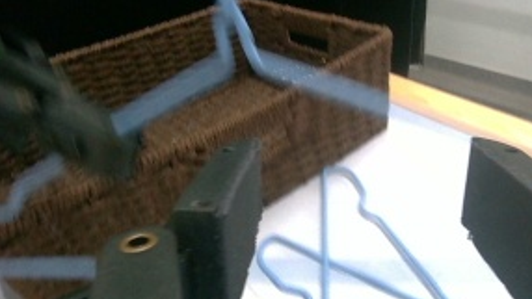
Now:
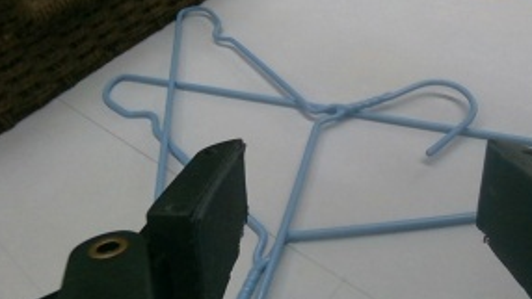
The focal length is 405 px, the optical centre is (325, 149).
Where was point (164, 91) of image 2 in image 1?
[317, 268]
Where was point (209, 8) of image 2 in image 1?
[350, 168]
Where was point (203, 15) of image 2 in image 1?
[345, 175]
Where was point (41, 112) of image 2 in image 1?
hidden
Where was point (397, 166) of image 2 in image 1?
out of view
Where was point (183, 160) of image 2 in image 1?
out of view
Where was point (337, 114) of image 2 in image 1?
out of view
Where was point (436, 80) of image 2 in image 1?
out of view
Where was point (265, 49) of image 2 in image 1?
[411, 234]
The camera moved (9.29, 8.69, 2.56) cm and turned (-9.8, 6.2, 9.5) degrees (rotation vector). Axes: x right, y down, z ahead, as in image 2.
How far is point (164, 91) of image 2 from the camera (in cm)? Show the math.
Match in image 1: (317, 268)
Lens distortion: small
Without the rotation = (317, 268) rotated by (9.8, -6.2, -9.5) degrees = (288, 200)
Parallax in x = 288 - 164 = 124 px
Pixels from centre = 288 - 325 = -37 px
Depth = (focal length * move right - pixels from centre * move ahead) / parallax = (405 * 9.29 - (-37) * 2.56) / 124 = (3762.45 - (-94.72)) / 124 = 3857.17 / 124 = 31.1 cm
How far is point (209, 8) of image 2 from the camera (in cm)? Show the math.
Match in image 1: (350, 168)
Lens distortion: small
Without the rotation = (350, 168) rotated by (9.8, -6.2, -9.5) degrees = (303, 98)
Parallax in x = 303 - 209 = 94 px
Pixels from centre = 303 - 325 = -22 px
Depth = (focal length * move right - pixels from centre * move ahead) / parallax = (405 * 9.29 - (-22) * 2.56) / 94 = (3762.45 - (-56.32)) / 94 = 3818.77 / 94 = 40.6 cm
